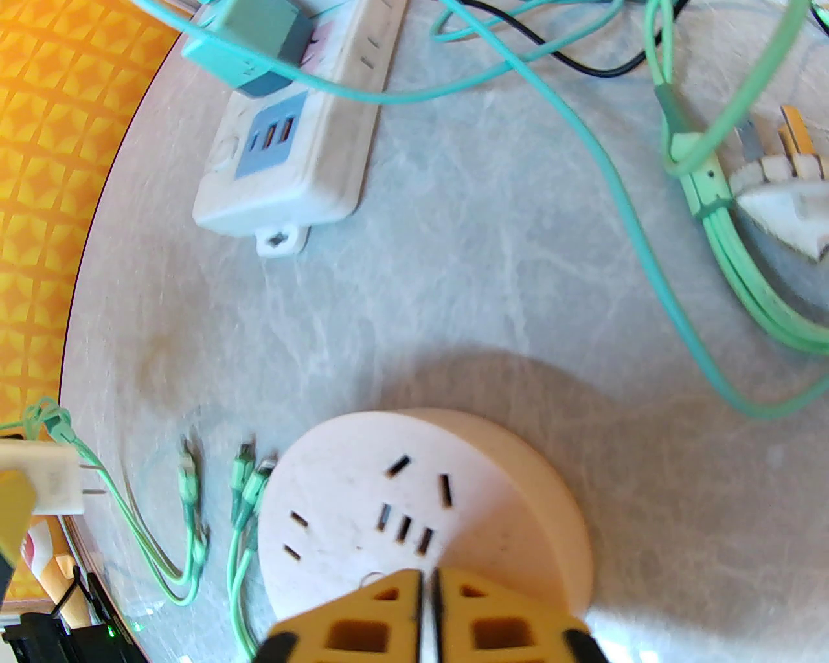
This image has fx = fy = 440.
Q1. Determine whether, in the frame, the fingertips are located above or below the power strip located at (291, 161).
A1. below

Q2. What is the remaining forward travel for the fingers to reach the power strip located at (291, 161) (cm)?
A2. approx. 9.0 centimeters

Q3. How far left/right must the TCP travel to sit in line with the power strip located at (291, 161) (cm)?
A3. left by 4.4 centimeters

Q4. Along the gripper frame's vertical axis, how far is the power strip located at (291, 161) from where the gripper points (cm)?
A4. up by 8.2 centimeters

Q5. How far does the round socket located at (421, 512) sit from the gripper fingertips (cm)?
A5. approx. 1.4 centimeters

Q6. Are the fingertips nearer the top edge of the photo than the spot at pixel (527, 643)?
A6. yes

